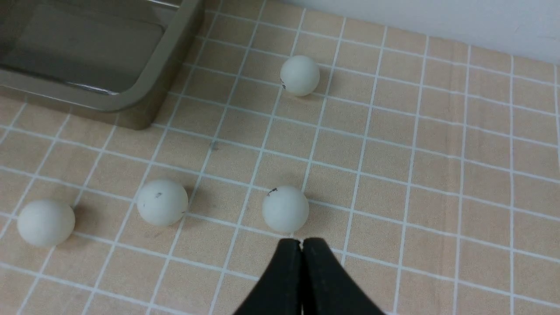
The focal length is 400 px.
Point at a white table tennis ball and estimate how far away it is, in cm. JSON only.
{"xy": [300, 68], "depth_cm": 38.5}
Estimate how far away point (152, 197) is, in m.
0.316
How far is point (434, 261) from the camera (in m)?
0.343
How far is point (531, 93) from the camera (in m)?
0.428
